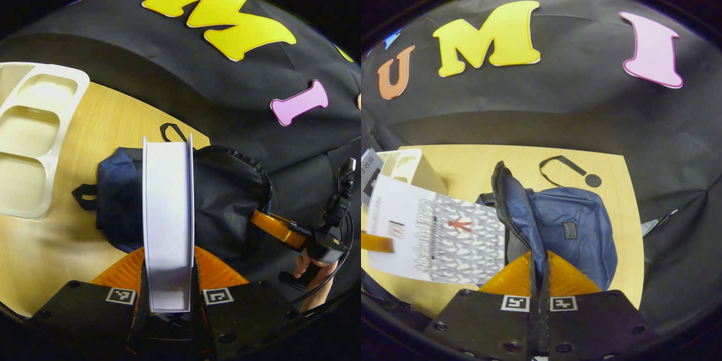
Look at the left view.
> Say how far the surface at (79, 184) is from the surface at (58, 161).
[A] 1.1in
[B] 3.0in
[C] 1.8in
B
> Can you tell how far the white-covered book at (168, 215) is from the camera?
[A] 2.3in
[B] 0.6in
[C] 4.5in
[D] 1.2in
C
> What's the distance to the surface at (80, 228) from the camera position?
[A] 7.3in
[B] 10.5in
B
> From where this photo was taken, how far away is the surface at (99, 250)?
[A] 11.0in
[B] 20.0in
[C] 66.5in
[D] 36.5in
A
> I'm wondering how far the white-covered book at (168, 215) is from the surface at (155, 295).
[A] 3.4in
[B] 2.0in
A
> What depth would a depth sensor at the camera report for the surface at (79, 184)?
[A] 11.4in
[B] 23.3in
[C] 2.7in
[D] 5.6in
A
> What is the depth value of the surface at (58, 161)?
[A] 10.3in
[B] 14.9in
A
